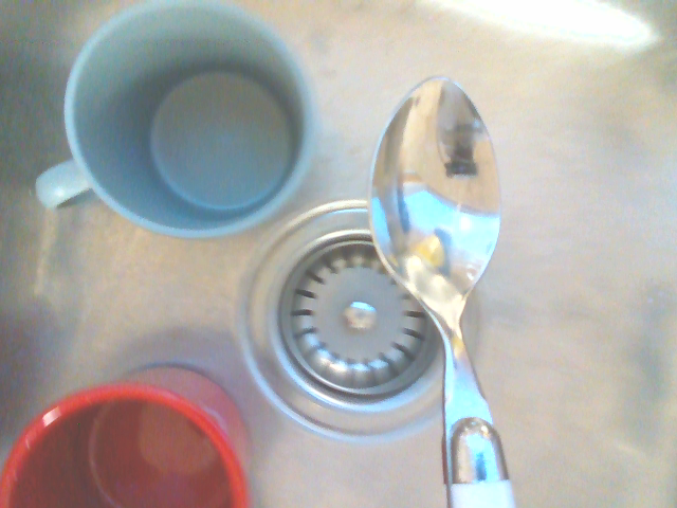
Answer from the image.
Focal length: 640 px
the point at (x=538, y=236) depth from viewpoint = 317 mm
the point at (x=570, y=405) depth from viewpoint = 316 mm
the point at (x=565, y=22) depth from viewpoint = 315 mm
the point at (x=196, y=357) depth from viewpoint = 322 mm
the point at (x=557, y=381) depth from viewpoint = 316 mm
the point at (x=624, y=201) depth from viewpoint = 316 mm
